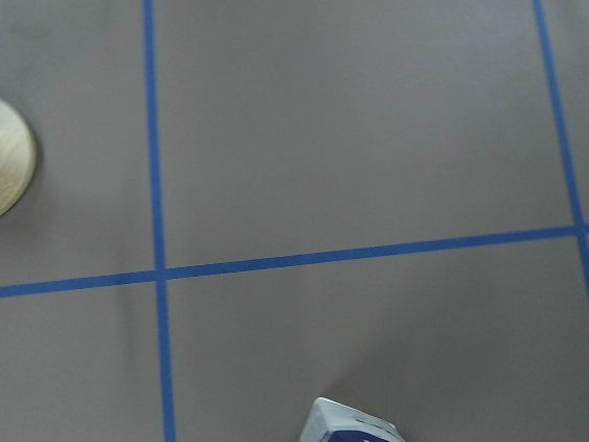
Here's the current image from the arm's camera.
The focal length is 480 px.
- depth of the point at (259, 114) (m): 0.47
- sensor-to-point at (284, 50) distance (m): 0.49
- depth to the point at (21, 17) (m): 0.48
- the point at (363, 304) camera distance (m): 0.45
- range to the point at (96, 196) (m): 0.45
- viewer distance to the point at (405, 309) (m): 0.45
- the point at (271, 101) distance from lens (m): 0.48
